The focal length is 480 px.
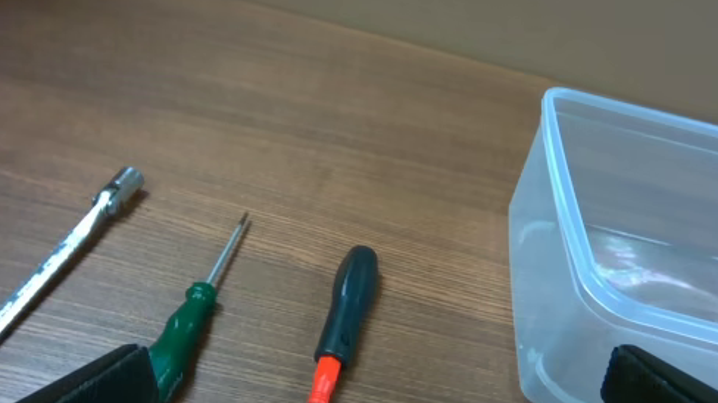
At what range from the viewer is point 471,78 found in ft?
1.733

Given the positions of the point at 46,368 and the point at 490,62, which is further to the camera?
the point at 490,62

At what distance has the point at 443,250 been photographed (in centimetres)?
31.7

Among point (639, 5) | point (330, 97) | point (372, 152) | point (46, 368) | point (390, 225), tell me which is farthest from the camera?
point (639, 5)

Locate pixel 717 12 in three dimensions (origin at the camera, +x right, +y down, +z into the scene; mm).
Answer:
(381, -201, 483)

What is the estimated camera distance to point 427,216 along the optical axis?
34.0cm

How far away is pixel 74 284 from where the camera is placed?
0.256 meters

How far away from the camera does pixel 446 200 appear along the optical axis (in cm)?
35.7

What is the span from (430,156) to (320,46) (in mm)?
212

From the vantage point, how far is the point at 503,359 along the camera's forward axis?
259 mm

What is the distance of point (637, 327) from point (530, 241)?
0.105m

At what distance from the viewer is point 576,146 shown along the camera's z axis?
1.094 ft

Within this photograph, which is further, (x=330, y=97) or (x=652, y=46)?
(x=652, y=46)

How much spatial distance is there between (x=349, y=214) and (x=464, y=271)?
0.086 meters

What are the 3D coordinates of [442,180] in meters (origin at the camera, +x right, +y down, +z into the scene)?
(0.066, -0.017, 0.375)

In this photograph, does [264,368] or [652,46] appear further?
[652,46]

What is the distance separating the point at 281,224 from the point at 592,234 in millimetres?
230

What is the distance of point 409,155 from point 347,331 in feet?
0.627

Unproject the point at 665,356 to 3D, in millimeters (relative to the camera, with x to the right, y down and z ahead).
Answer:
(124, 63, 185)

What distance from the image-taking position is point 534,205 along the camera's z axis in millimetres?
288

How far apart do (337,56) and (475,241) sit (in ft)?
0.928

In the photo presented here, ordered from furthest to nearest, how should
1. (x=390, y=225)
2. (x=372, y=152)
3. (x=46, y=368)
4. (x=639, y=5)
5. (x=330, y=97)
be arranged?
(x=639, y=5) > (x=330, y=97) > (x=372, y=152) > (x=390, y=225) > (x=46, y=368)

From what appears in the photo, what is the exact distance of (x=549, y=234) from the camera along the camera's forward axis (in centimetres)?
24.4
